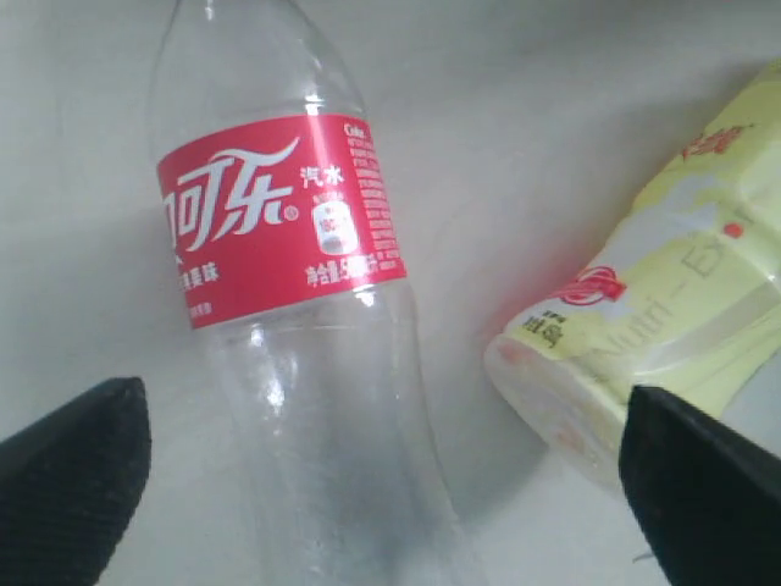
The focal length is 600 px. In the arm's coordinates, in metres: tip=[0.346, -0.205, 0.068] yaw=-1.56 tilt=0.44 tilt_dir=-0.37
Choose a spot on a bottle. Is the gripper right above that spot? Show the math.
Bottle: at (299, 296)
Going straight down, the gripper lands at: (347, 370)
Error right in the image ≈ -0.019 m
Error up in the image ≈ 0.026 m
Image right, in the arm's axes = (cos(yaw), sin(yaw)) = (cos(-1.56), sin(-1.56)) = (0.011, -1.000)
Image up, in the arm's axes = (-sin(yaw), cos(yaw)) = (1.000, 0.011)
Move = error right * image right + error up * image up = -0.019 * (0.011, -1.000) + 0.026 * (1.000, 0.011) = (0.026, 0.019) m
Goal = tip + move = (0.346, -0.205) + (0.026, 0.019) = (0.372, -0.186) m
Distance to move = sqrt(0.026^2 + 0.019^2) = 0.032 m
Lined up (within 0.02 m)? 0.032 >= 0.02, so no
